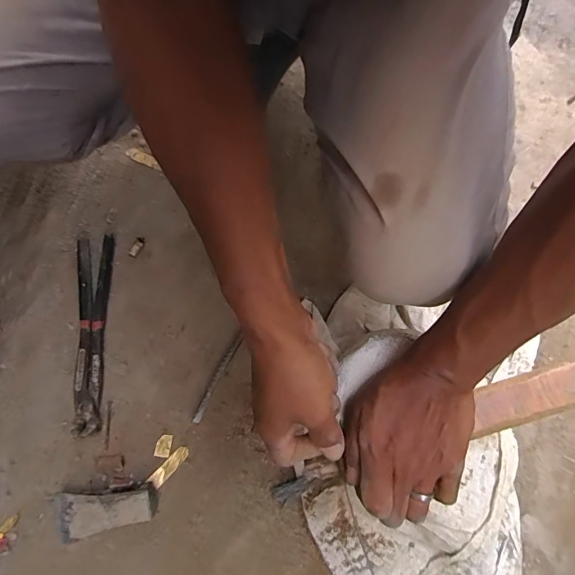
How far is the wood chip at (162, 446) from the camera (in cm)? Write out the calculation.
Opposite edges: (166, 434), (160, 458)
Actual size ~ 2.8 cm
Size in the image = sqrt((166 - 160)**2 + (458 - 434)**2) = 25 px
Focal length ~ 410 px
Distance = focal length * actual size / size in the image = 410 * 2.8 / 25 = 45.9 cm
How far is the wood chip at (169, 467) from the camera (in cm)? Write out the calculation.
Opposite edges: (188, 448), (152, 484)
Actual size ~ 5.7 cm
Size in the image = sqrt((188 - 152)**2 + (484 - 448)**2) = 51 px
Distance = focal length * actual size / size in the image = 410 * 5.7 / 51 = 45.8 cm
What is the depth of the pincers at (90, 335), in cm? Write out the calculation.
Opposite edges: (89, 240), (82, 437)
Actual size ~ 23.6 cm
Size in the image = sqrt((89 - 82)**2 + (437 - 240)**2) = 197 px
Distance = focal length * actual size / size in the image = 410 * 23.6 / 197 = 49.1 cm
